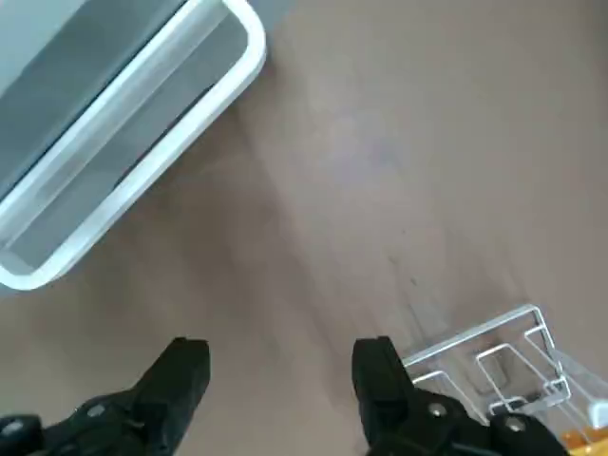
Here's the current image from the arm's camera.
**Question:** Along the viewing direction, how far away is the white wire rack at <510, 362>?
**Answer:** approximately 45.9cm

